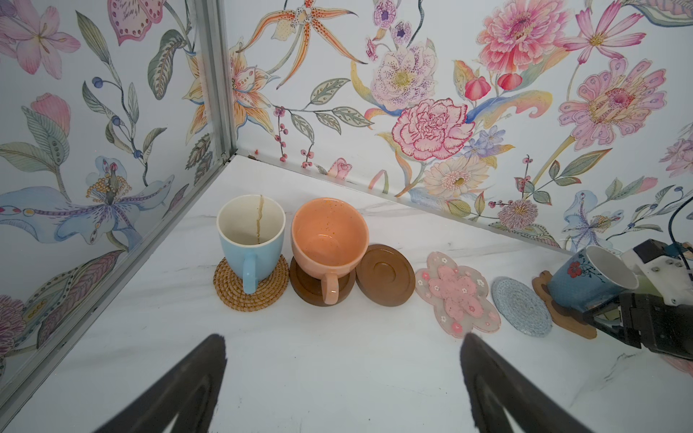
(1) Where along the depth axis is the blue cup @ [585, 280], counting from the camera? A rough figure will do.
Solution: 42 centimeters.
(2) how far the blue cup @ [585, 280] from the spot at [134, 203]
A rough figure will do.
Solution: 76 centimeters.
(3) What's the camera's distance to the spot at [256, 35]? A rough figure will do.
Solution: 45 centimeters.
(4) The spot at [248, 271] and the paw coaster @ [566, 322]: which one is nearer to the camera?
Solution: The spot at [248, 271].
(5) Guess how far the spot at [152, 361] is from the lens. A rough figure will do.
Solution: 28 centimeters.
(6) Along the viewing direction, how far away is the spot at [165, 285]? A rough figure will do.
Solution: 34 centimeters.
